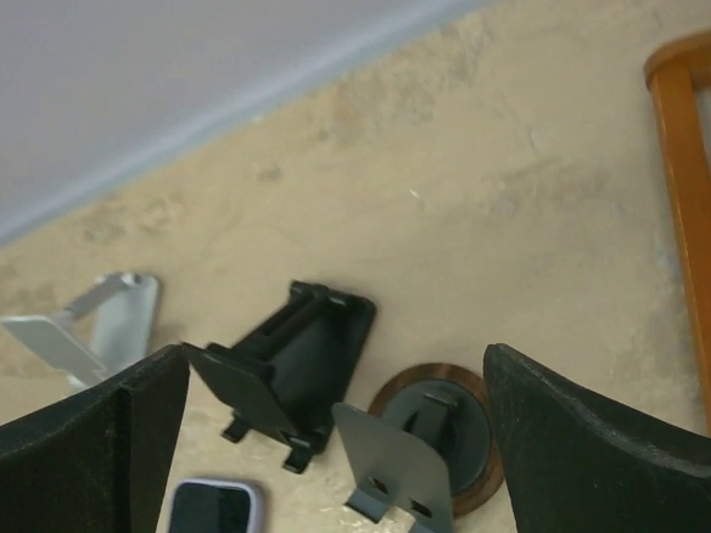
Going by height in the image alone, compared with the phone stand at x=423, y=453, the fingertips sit higher.
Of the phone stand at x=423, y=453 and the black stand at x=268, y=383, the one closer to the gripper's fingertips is the phone stand.
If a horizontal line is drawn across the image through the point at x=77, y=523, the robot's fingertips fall above it.
